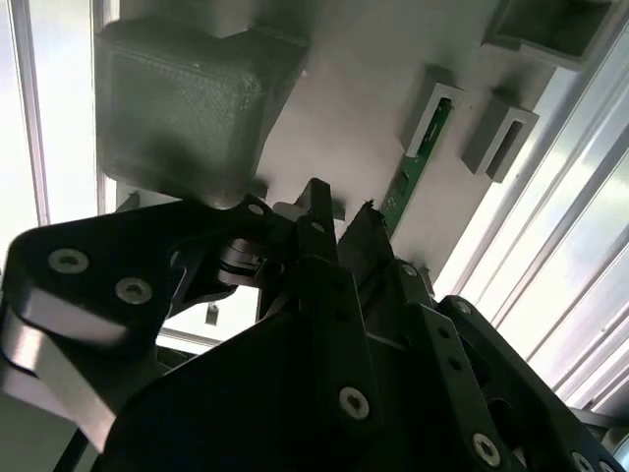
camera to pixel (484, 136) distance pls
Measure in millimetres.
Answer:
191
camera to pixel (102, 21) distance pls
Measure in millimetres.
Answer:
190
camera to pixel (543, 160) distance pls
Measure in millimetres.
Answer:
217
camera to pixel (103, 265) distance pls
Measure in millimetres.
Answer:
71
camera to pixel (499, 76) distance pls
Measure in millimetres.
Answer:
187
